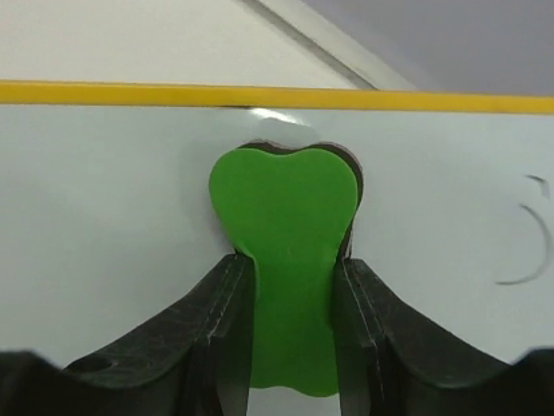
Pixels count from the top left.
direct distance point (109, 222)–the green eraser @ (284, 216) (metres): 0.052
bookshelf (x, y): no bookshelf visible
